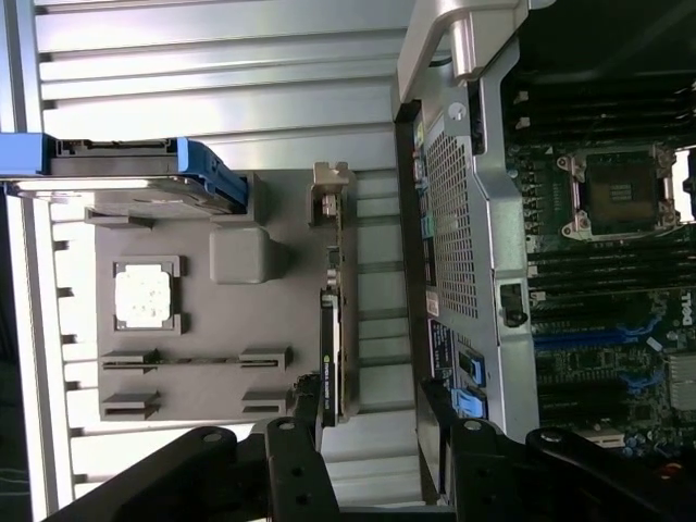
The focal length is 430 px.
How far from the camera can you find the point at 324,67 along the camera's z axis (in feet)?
1.19

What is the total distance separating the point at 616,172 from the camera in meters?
0.34

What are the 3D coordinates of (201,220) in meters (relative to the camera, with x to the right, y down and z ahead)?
(-0.120, -0.038, 0.355)

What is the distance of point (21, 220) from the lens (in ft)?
1.18

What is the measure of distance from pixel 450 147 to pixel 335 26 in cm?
18.9

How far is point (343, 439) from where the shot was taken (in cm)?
36.5

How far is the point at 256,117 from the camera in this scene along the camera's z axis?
1.188ft

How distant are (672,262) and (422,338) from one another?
213mm

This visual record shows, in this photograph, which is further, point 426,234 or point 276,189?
point 276,189

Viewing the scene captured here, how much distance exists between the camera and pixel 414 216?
0.34 metres

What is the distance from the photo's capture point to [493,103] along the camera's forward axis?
0.692 ft

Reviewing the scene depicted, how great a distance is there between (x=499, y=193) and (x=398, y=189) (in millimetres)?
155

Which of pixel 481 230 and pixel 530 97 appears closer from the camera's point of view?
pixel 481 230

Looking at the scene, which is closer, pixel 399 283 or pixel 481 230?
pixel 481 230

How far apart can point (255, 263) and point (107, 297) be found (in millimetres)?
203

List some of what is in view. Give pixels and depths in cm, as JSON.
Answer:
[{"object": "CPU socket", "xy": [622, 193], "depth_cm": 34.5}, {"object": "computer case", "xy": [479, 218], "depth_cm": 20.6}, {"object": "grey parts tray", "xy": [219, 371], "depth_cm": 35.4}]

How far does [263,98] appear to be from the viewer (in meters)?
0.36

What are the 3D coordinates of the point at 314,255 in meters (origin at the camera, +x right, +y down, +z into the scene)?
(-0.027, -0.009, 0.358)
